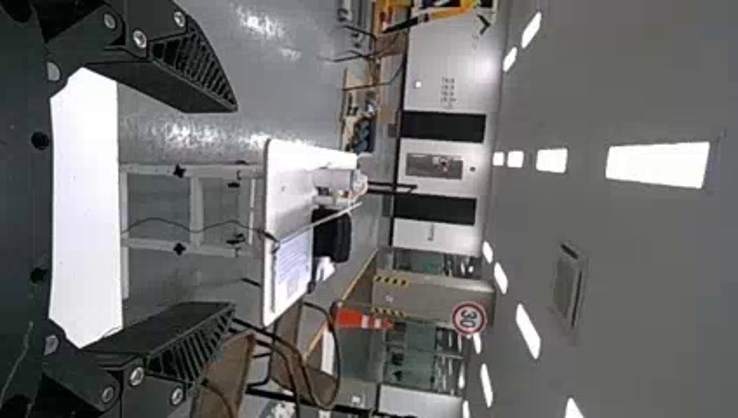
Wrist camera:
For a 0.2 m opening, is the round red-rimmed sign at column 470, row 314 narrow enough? nope
